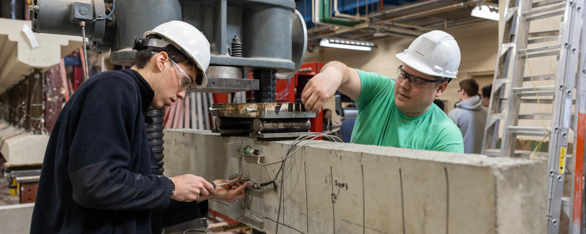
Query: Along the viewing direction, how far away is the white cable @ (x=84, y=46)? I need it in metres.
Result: 2.132 metres.
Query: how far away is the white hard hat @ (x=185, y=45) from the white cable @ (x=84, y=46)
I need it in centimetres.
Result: Straight line: 52.1 centimetres.
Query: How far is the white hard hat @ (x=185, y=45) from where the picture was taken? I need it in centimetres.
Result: Approximately 190.7 centimetres.
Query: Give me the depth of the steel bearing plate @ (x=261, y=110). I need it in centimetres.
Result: 207.7 centimetres.
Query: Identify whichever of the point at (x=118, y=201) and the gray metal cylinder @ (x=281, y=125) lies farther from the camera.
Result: That would be the gray metal cylinder @ (x=281, y=125).
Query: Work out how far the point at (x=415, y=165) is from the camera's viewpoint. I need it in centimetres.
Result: Maybe 155.9 centimetres.
